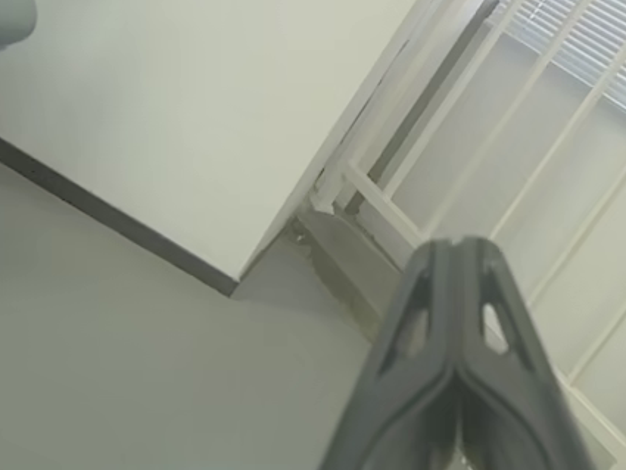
**Question:** Give me the depth of point (77, 153). (in centimeters) Tell me briefly.
**Answer:** Depth: 145 cm.

**Question:** If I drew a straight line from point (127, 81) to point (226, 58), how long would it be? (in centimeters) Tell me briefly.
**Answer:** Around 18 cm, point to point.

**Question:** Compute the depth of point (254, 28) in camera coordinates. (in centimeters) Tell me briefly.
**Answer:** Point (254, 28) sits about 131 cm away.

**Question:** Say the depth of point (301, 445). (in centimeters) Tell me briefly.
**Answer:** Roughly 128 cm.

